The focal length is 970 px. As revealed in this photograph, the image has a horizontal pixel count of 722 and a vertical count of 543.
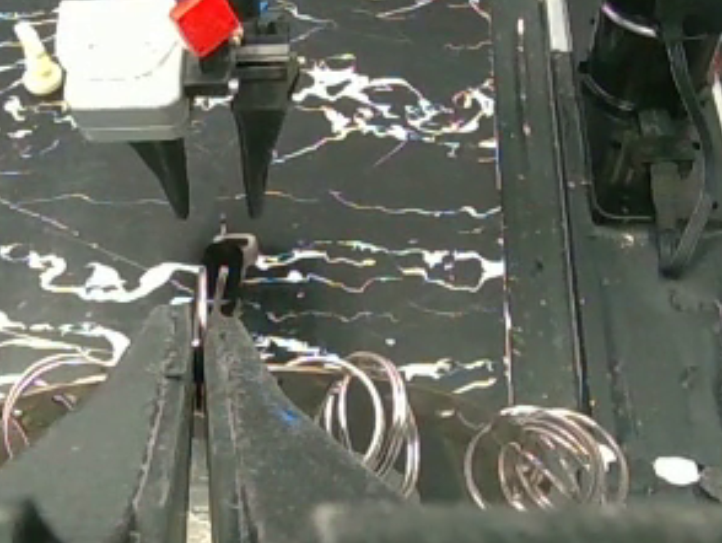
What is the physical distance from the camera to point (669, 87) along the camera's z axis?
52.3cm

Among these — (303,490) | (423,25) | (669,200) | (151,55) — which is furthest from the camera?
(423,25)

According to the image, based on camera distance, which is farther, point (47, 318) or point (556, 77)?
point (556, 77)

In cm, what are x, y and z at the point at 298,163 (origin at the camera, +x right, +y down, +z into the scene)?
(-3.5, -6.0, 53.2)

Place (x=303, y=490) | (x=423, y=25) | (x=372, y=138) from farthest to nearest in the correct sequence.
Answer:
(x=423, y=25), (x=372, y=138), (x=303, y=490)

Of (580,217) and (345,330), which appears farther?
(580,217)

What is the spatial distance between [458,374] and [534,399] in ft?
0.114

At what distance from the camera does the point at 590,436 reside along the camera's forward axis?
439 mm

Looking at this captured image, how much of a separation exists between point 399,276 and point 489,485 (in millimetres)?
112

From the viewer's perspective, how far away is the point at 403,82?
57.0cm

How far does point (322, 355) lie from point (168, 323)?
323mm

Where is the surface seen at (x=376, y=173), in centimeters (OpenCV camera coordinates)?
(0.8, -5.3, 52.6)

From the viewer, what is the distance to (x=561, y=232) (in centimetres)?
50.7

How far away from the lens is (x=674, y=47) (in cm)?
47.7

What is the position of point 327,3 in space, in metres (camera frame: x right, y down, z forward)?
(-0.021, -0.172, 0.616)

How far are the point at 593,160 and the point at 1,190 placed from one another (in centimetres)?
32.3

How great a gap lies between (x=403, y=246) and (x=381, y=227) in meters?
0.017

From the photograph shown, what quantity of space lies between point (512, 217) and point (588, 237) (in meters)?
0.038

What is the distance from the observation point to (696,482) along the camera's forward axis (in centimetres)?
42.6

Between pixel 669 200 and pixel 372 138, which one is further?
pixel 372 138

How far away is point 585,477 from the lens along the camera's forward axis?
42.3 centimetres

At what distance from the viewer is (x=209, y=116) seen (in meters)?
0.555

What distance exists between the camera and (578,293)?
0.485 metres
